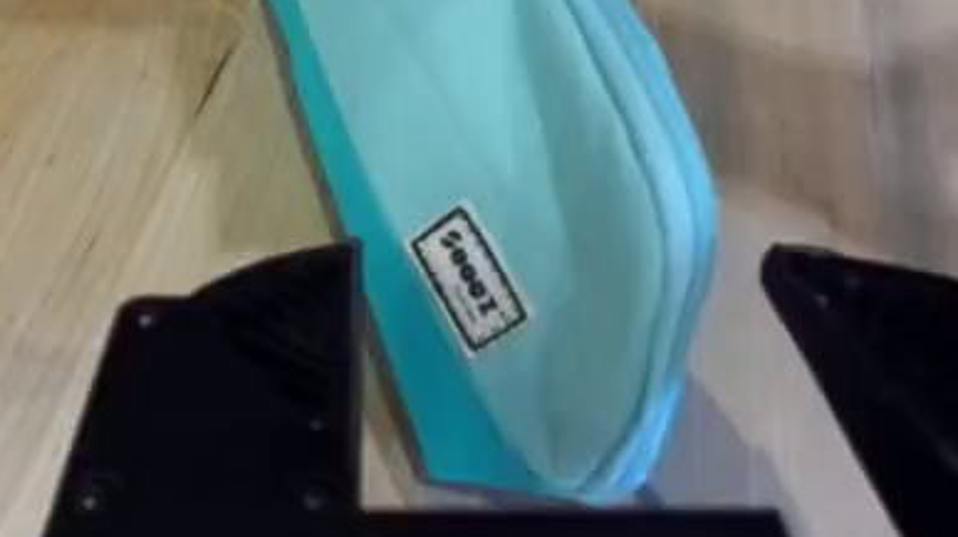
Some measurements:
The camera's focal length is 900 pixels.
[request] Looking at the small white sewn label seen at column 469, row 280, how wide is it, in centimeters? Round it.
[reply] ~2 cm.
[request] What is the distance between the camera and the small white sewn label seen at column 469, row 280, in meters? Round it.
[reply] ~0.22 m.
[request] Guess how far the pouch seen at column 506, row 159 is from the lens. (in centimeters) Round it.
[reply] ~22 cm.
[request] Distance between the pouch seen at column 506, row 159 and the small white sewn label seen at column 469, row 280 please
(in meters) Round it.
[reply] ~0.03 m.
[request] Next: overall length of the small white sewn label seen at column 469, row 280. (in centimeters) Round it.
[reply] ~3 cm.
